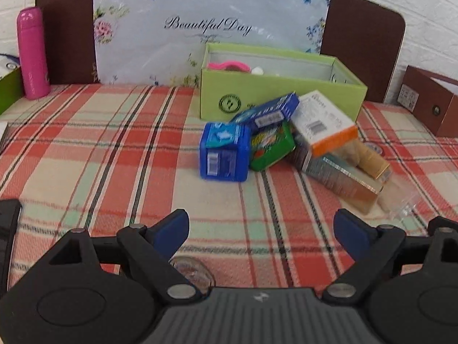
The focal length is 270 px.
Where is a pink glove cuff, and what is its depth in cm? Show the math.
Location: (228, 66)
Endpoints: (207, 63), (250, 67)
Apparent size = √((250 − 207)² + (67 − 63)²) = 43 px
Real size ≈ 6.2 cm
Distance from the camera = focal length × real size ÷ apparent size = 270 × 6.2 ÷ 43 = 38.9 cm
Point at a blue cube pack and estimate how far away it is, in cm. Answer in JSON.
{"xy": [225, 152], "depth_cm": 29.8}
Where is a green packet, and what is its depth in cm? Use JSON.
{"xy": [272, 146], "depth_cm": 33.1}
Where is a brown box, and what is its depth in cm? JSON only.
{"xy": [451, 107], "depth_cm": 48.2}
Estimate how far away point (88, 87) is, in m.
0.475
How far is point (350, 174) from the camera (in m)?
0.315
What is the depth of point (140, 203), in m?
0.274
